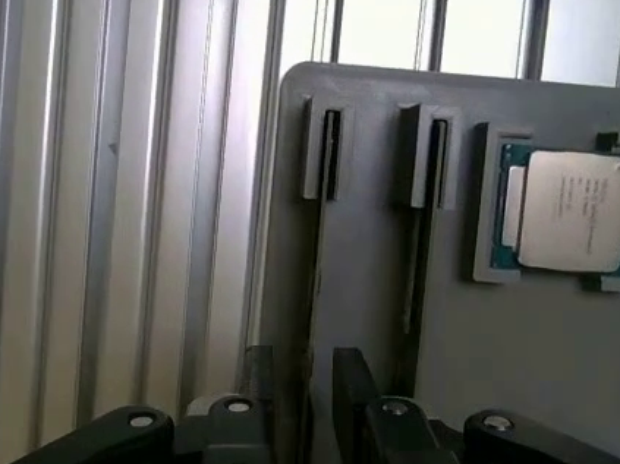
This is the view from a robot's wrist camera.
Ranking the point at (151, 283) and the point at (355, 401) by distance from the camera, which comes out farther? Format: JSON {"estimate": "point at (151, 283)"}
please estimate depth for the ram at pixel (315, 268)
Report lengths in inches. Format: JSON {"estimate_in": 8.5}
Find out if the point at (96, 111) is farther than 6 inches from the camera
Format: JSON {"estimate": true}
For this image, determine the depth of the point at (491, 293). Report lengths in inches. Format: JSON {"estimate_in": 8.9}
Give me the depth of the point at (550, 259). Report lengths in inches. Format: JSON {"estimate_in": 8.4}
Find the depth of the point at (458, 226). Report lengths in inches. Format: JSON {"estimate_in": 8.7}
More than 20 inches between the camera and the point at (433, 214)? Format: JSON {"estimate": false}
